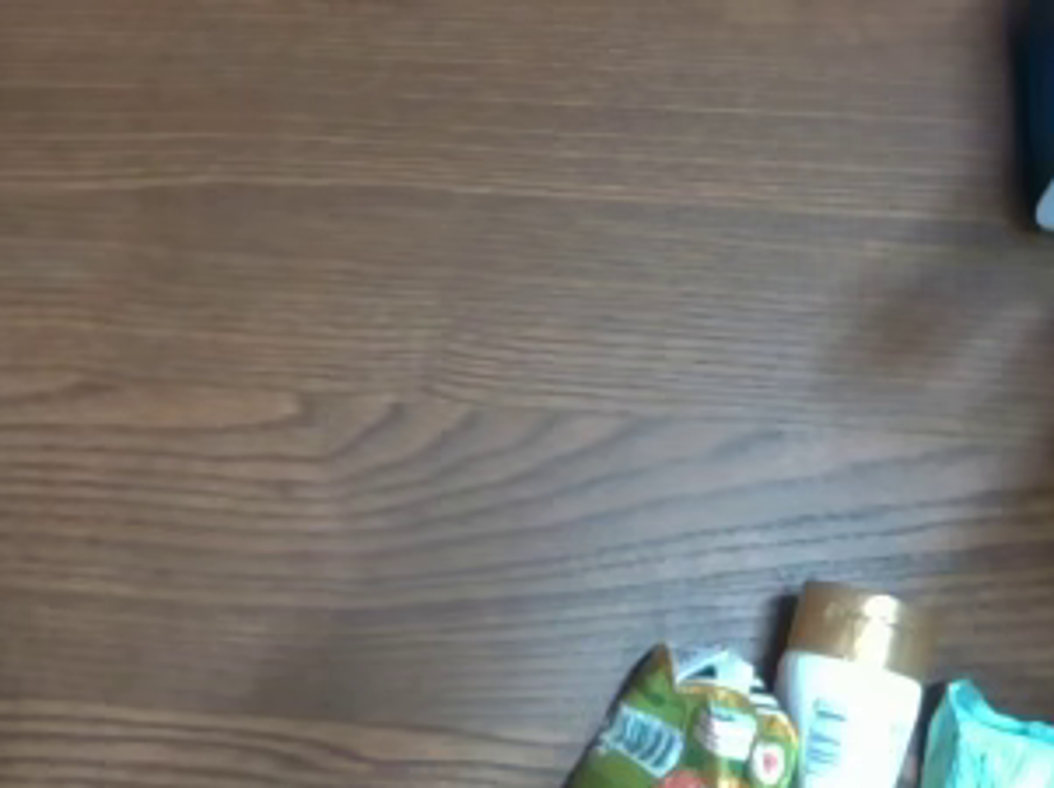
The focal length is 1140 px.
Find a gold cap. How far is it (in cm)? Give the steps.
Position in the image: (859, 625)
Opposite edges: (797, 610), (930, 644)
Size in pixels = √((930 − 797)² + (644 − 610)²) = 137 px
Actual size ≈ 4.6 cm
Distance from the camera = focal length × actual size ÷ size in pixels = 1140 × 4.6 ÷ 137 = 38.3 cm
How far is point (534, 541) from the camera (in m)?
0.43
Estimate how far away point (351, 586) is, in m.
0.42
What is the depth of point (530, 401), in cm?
44.2
